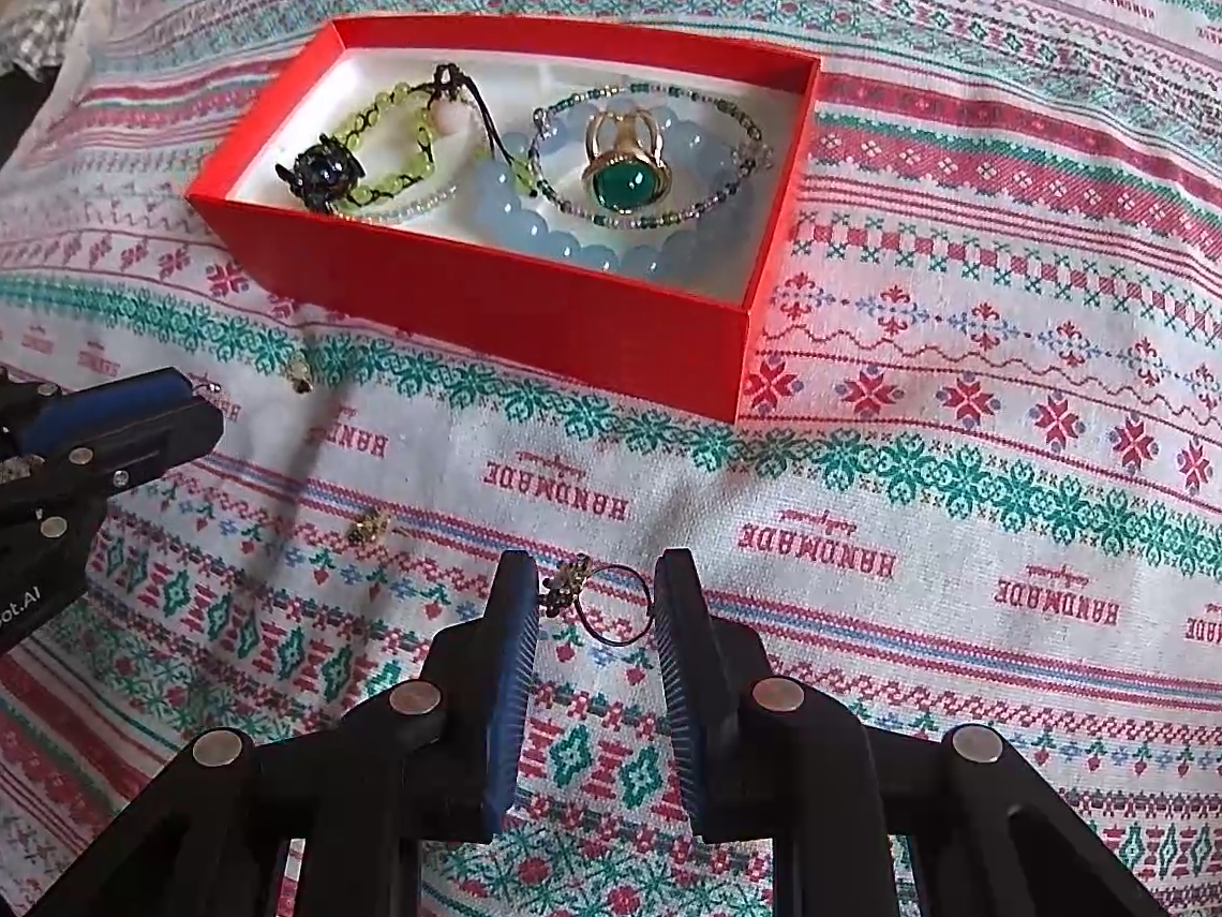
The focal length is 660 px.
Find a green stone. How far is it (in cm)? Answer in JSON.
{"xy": [628, 185], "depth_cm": 16.5}
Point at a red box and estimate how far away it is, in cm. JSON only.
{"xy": [622, 335], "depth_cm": 15.8}
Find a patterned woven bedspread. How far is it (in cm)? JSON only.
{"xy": [1099, 450], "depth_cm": 14.9}
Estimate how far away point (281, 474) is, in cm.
19.5
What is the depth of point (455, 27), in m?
0.197
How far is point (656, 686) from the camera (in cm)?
15.5
